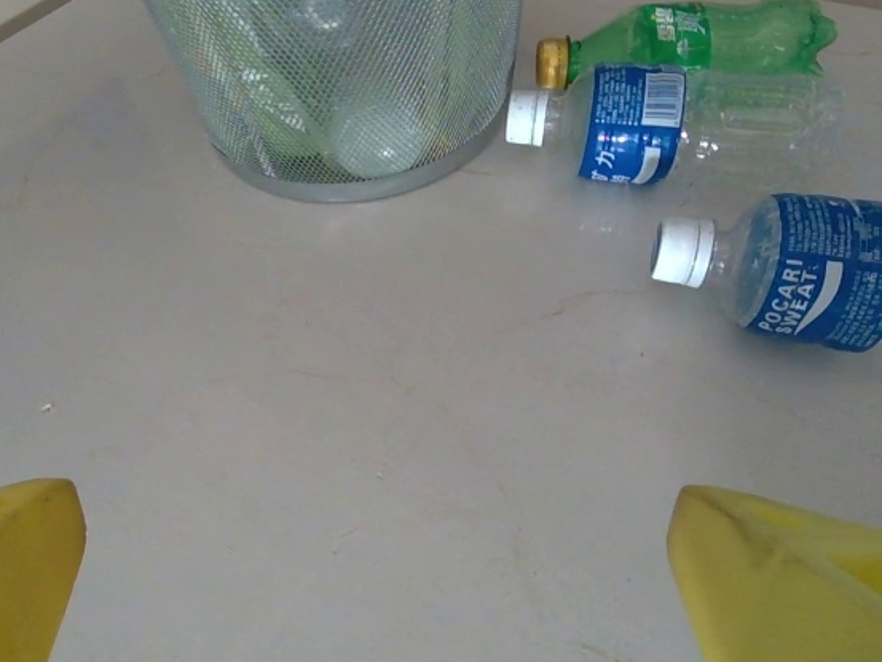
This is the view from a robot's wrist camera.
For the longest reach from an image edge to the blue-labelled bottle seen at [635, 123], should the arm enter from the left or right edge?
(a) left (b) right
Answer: (a) left
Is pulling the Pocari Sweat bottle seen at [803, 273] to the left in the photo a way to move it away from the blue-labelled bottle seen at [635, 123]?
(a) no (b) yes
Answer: (a) no
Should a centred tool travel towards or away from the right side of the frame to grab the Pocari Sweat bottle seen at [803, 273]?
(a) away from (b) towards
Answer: (b) towards
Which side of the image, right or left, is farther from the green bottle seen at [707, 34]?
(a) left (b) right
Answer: (a) left
